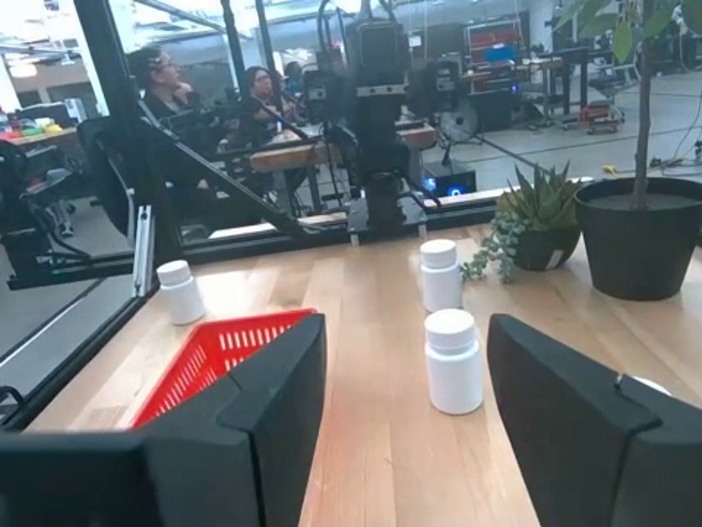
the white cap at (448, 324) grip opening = 3 cm
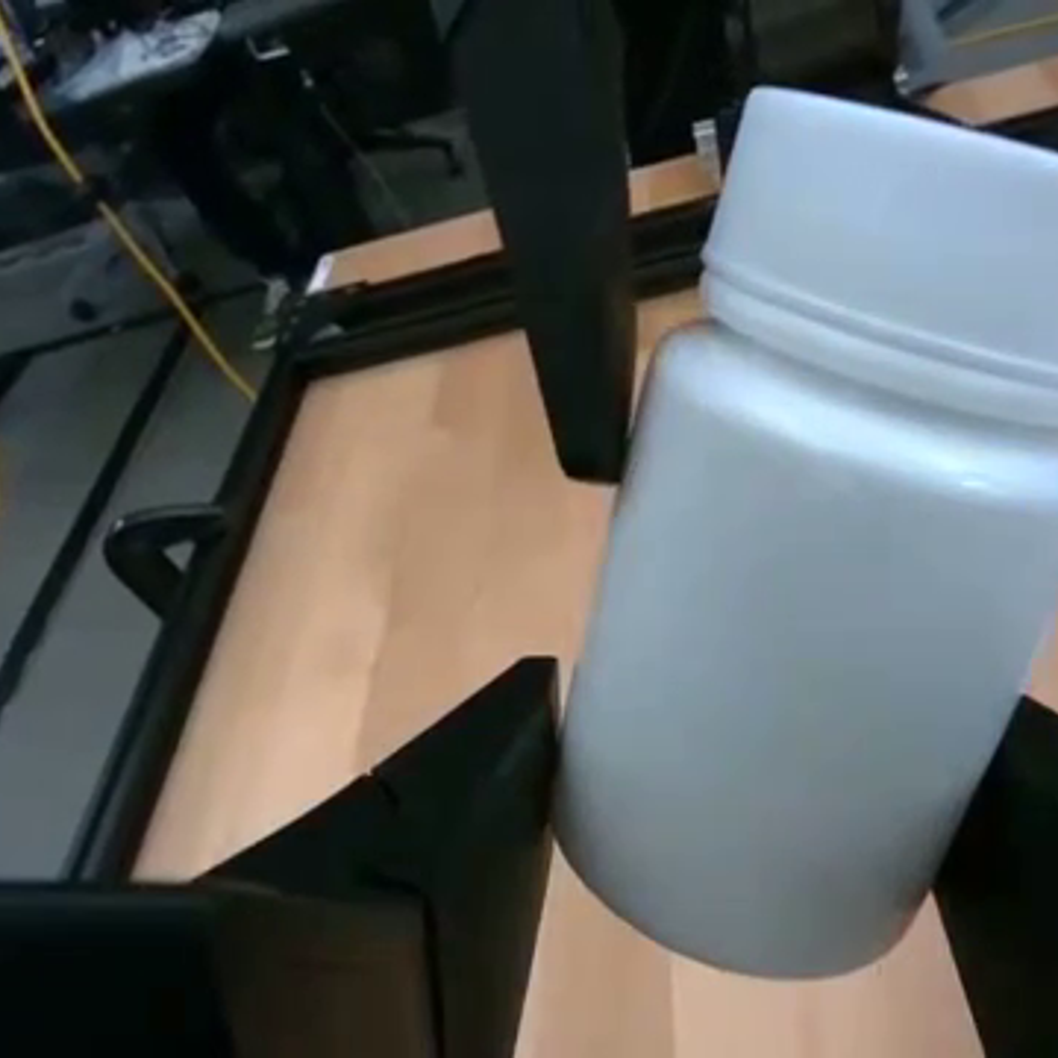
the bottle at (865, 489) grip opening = 4 cm
